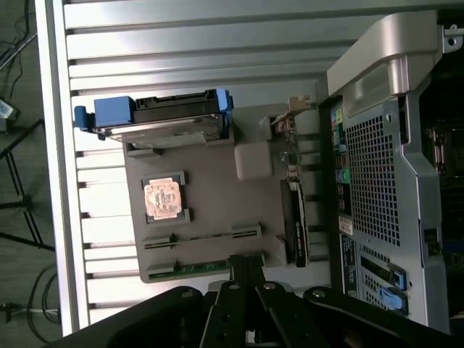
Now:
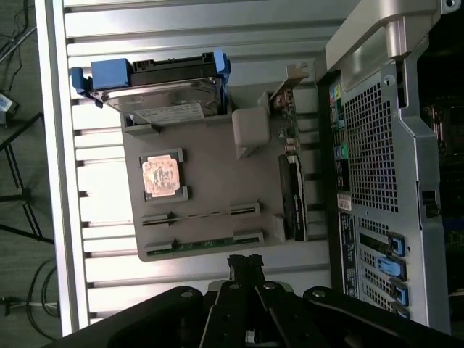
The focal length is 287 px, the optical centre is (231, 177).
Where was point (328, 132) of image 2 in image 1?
[330, 154]
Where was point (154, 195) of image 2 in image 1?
[155, 218]
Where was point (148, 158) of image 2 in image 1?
[150, 181]
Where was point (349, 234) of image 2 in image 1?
[350, 256]
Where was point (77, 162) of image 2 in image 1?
[79, 183]
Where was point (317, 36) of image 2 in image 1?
[319, 57]
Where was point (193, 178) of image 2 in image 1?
[195, 201]
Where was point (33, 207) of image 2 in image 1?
[34, 214]
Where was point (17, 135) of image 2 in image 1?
[18, 142]
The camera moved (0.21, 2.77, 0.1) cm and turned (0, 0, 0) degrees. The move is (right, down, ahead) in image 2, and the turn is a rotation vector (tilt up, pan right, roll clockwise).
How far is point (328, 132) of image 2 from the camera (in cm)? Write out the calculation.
Same point in image 1: (330, 154)
Lens distortion: small
Corrected for the turn = (330, 154) rotated by (0, 0, 0) degrees = (330, 154)
Parallax in y = 154 - 132 = 22 px
Pixels from centre = 154 - 177 = -23 px
Depth = (focal length · move down - pixels from centre · move ahead) / parallax = (287 · 2.77 - (-23) · 0.1) / 22 = (794.99 - (-2.3)) / 22 = 797.29 / 22 = 36.2 cm
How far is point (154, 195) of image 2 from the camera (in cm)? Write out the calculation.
Same point in image 1: (155, 218)
Lens distortion: small
Corrected for the turn = (155, 218) rotated by (0, 0, 0) degrees = (155, 218)
Parallax in y = 218 - 195 = 23 px
Pixels from centre = 218 - 177 = 41 px
Depth = (focal length · move down - pixels from centre · move ahead) / parallax = (287 · 2.77 - 41 · 0.1) / 23 = (794.99 - 4.1) / 23 = 790.89 / 23 = 34.4 cm
